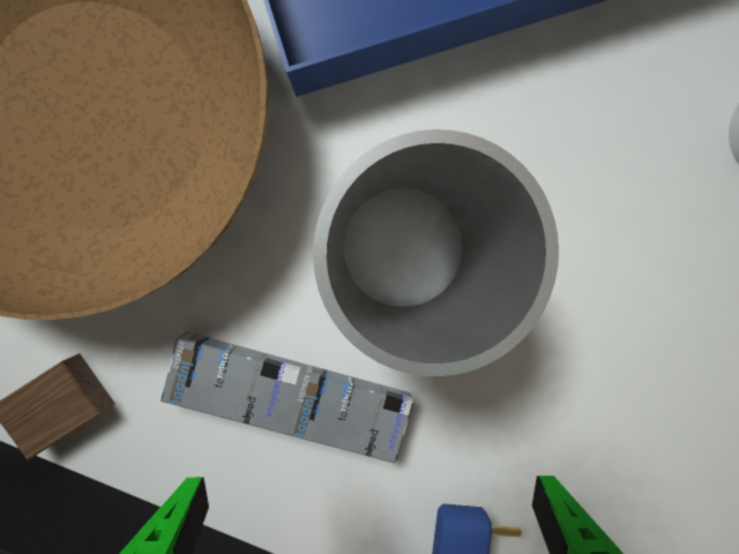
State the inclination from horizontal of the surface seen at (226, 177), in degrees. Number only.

41

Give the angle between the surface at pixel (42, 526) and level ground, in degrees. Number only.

90

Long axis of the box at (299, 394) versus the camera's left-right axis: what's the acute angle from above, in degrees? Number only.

16

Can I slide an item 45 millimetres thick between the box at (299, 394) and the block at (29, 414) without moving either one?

no

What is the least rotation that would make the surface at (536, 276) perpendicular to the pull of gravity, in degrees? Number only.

88

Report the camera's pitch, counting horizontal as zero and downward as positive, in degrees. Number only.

85

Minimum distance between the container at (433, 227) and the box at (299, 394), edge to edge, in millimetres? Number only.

34

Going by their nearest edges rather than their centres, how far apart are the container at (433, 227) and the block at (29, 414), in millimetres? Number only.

124

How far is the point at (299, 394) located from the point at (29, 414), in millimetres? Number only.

120

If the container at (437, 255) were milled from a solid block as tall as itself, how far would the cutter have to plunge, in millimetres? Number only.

95

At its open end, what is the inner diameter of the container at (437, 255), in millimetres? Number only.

62

